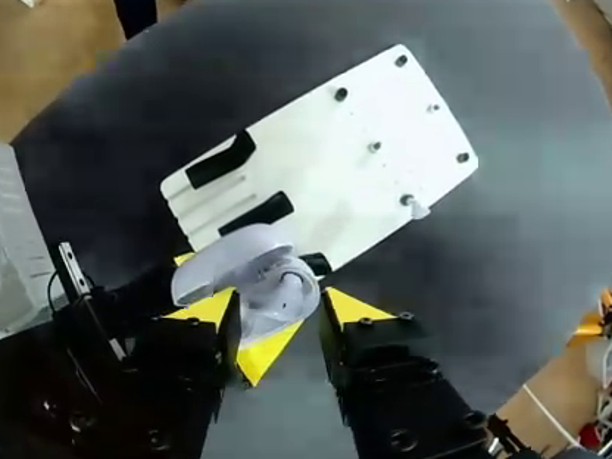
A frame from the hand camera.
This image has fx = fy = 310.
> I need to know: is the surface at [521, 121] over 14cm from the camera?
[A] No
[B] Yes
B
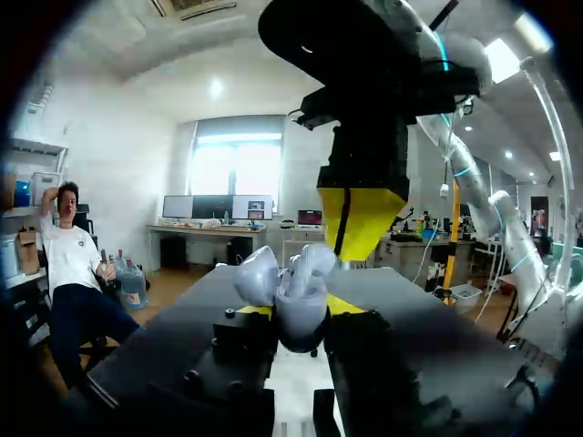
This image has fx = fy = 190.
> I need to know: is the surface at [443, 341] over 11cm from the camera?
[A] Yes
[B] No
A
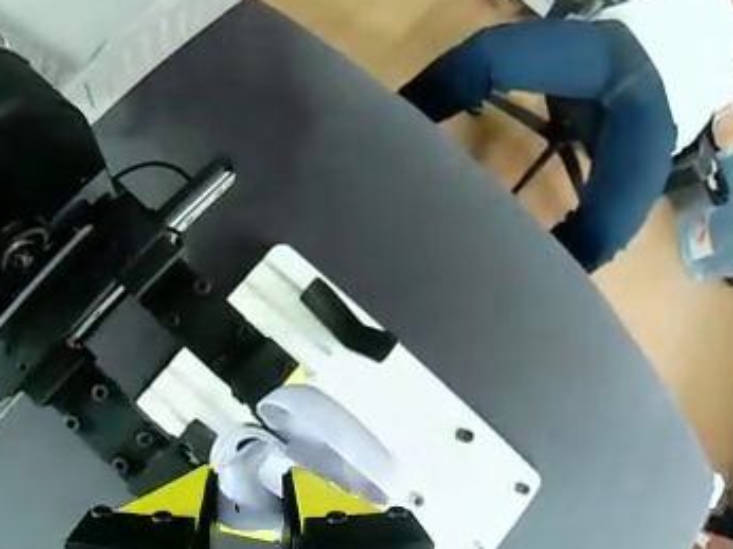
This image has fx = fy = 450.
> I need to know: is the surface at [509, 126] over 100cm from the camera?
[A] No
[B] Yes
B
